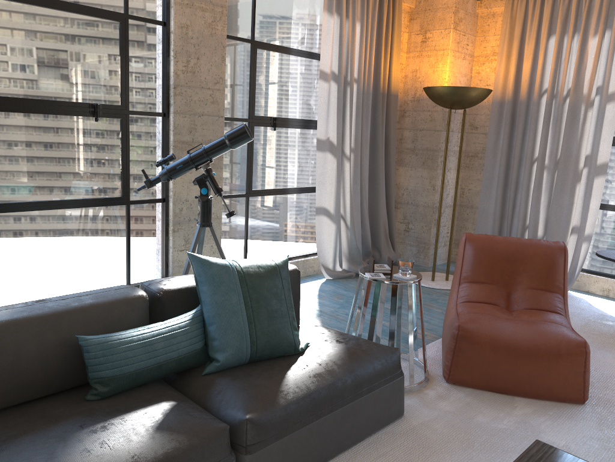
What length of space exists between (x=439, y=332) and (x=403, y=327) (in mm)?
263

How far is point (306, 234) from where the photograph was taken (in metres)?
5.16

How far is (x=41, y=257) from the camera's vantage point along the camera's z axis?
3.41 metres

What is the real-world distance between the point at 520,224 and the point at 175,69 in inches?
139

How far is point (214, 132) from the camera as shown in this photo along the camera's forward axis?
4.11m

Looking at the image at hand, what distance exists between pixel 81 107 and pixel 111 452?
8.09 ft

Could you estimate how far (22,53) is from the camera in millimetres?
3139

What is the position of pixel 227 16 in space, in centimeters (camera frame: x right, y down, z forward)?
(-62, -165, 411)

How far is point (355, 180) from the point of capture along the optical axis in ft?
16.8

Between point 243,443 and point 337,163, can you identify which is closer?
point 243,443

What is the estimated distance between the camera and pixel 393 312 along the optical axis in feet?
9.45

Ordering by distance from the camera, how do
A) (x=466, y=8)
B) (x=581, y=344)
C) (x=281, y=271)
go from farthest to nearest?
(x=466, y=8), (x=581, y=344), (x=281, y=271)

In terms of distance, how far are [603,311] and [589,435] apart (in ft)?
7.53

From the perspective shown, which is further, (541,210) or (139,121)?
(541,210)

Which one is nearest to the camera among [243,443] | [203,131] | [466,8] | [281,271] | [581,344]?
[243,443]

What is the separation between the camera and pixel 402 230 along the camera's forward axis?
5946 millimetres

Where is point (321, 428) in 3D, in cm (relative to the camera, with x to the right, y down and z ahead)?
(6, 81, 219)

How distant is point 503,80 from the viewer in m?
5.35

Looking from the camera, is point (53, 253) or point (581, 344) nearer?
point (581, 344)

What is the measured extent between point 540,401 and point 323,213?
103 inches

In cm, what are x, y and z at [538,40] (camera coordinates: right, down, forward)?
(222, -183, 512)

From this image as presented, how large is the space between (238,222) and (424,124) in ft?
7.77

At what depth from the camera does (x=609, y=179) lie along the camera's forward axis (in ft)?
16.3
